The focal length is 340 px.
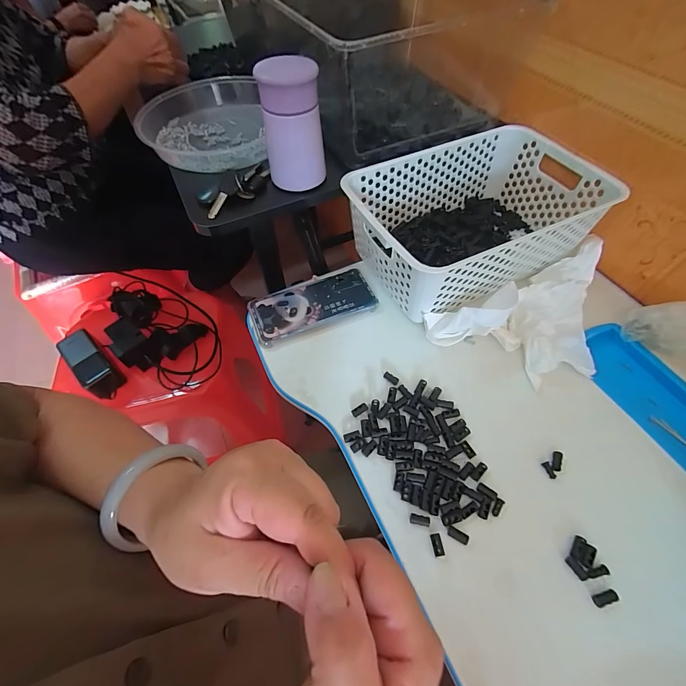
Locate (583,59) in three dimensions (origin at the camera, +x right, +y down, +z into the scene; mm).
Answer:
(312, -368, 440)

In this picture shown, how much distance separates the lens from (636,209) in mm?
440

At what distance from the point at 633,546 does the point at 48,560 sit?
0.447 m

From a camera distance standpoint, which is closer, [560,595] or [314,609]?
[314,609]

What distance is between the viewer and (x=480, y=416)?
37.8 cm

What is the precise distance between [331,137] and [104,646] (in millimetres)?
579

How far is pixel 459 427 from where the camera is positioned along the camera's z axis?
14.49 inches

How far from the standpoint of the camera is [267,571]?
5.89 inches

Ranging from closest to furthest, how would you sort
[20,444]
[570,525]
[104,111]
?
[20,444] → [570,525] → [104,111]

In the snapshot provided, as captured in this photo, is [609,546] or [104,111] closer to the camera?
[609,546]

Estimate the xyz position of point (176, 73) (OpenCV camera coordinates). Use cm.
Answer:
(-29.6, -47.9, 60.2)

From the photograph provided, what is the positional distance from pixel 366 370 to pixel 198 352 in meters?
0.379

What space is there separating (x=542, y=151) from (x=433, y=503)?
52.5 cm

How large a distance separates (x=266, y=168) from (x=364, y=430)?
0.391 m

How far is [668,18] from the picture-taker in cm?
35.8

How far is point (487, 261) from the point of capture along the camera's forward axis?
387mm

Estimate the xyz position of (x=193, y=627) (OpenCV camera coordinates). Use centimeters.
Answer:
(-9.5, 18.2, 21.6)

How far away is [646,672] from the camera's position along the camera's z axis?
258 millimetres

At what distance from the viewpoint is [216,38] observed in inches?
30.71

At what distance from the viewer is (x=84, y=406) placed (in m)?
0.295

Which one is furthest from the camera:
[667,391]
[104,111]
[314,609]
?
[104,111]

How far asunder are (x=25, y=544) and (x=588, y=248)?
63.6cm

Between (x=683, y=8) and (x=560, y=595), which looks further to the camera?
(x=683, y=8)
